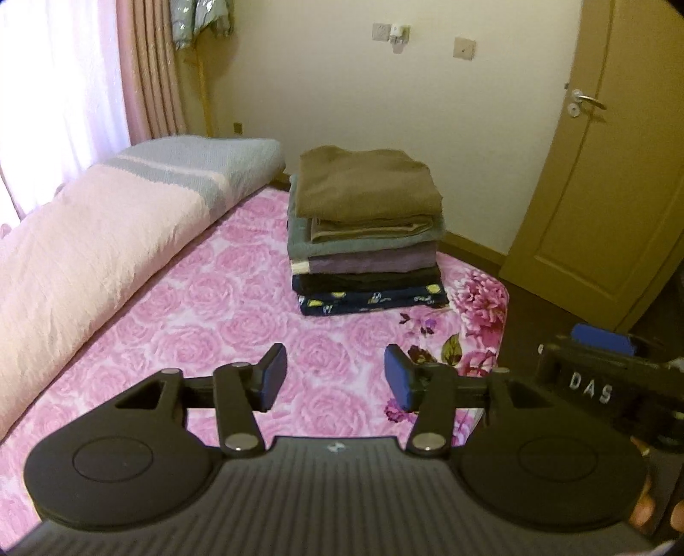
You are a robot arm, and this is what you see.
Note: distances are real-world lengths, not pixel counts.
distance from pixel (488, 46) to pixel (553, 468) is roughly 61.8 inches
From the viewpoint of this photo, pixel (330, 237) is 22.0 inches away.
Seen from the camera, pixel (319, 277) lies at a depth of 24.8 inches.
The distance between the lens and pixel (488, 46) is 40.2 inches.
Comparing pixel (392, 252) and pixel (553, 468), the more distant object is pixel (392, 252).
